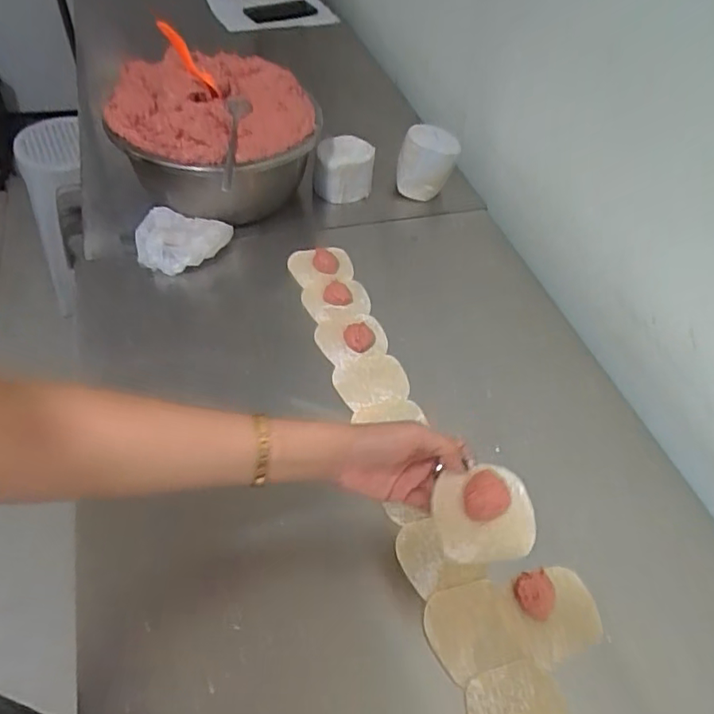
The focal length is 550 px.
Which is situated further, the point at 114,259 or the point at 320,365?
the point at 114,259

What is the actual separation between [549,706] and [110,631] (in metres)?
0.362

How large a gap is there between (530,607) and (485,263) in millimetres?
450

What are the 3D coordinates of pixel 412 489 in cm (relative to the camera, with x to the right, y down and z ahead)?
(4.6, 10.9, 45.7)

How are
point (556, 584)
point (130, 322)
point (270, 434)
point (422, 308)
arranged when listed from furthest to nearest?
point (422, 308)
point (130, 322)
point (556, 584)
point (270, 434)

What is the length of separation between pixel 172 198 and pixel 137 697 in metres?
0.611

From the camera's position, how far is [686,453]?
61.0cm

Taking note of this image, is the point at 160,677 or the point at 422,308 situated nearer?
the point at 160,677

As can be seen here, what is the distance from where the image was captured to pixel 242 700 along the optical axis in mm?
435

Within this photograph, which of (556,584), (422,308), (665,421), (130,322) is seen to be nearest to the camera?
(556,584)

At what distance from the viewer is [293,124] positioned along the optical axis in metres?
0.747

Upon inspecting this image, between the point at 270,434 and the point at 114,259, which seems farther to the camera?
the point at 114,259

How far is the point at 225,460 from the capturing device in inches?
15.80

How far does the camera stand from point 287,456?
16.50 inches

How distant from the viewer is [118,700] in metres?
0.431

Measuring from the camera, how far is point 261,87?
78.5 centimetres

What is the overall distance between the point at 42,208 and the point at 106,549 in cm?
144.6

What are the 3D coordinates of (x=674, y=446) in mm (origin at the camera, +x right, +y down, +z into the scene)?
(357, 101, 621)

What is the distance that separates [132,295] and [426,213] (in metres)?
0.466

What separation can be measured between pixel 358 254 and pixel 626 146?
459 mm

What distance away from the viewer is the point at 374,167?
85.0cm

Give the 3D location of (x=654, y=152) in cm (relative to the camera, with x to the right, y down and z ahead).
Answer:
(47.0, -32.3, 87.2)

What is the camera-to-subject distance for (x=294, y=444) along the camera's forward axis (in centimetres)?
42.0
